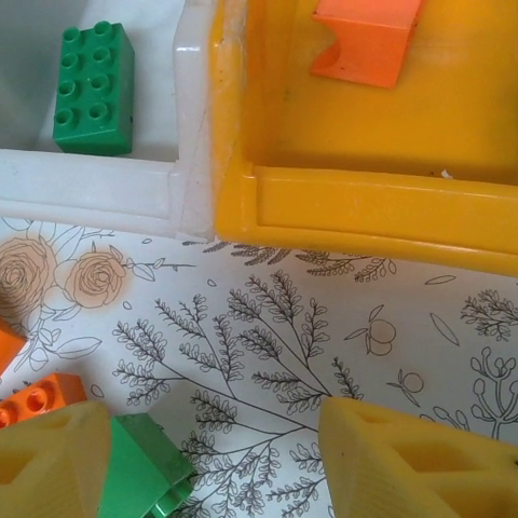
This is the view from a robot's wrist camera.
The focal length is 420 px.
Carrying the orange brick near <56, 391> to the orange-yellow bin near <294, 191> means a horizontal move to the right in the frame.
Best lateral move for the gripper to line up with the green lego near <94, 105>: left.
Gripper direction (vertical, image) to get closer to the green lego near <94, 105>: up.
